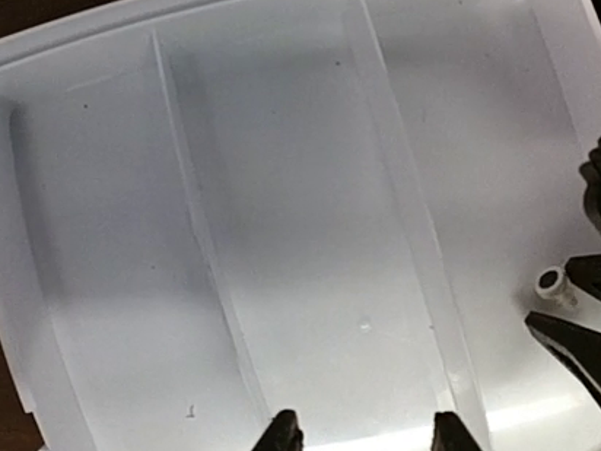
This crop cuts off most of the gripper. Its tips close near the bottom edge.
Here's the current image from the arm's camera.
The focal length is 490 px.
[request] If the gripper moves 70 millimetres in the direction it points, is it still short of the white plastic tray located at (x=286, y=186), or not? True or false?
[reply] True
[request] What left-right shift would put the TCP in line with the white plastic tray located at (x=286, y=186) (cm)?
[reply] 3.4 centimetres to the left
